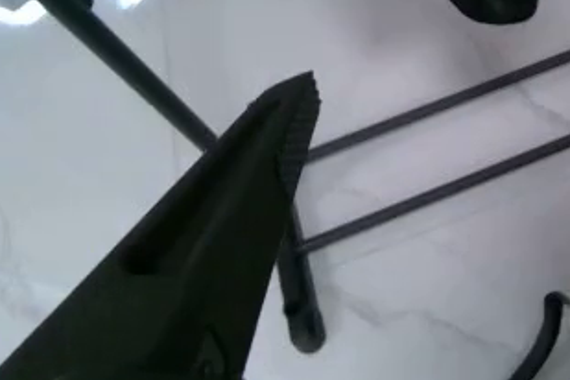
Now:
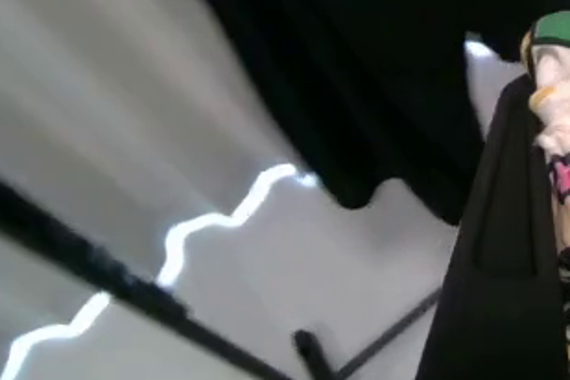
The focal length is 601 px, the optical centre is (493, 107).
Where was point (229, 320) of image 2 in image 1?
[187, 60]
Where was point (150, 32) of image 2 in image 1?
out of view
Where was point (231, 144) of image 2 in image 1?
out of view
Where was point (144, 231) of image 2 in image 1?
out of view
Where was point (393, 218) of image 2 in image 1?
[402, 7]
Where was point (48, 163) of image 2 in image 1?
out of view
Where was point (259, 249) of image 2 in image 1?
out of view
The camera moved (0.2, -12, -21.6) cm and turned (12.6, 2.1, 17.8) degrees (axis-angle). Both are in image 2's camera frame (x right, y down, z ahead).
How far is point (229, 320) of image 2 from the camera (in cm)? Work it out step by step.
Match in image 1: (187, 60)
Lens distortion: small
Corrected for the turn = (187, 60) rotated by (-12.6, -2.1, -17.8) degrees = (172, 295)
Disparity in x = 172 - 229 = -57 px
Pixels from centre = 172 - 493 = -321 px
Depth = (focal length * move right - pixels from centre * move ahead) / disparity = (601 * 0.2 - (-321) * (-21.6)) / (-57) = (120.2 - 6933.6) / (-57) = -6813.4 / (-57) = 119.5 cm
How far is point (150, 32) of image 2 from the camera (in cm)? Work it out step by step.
Match in image 1: out of view, so can't triangulate
Estimated depth ~ 119.9 cm
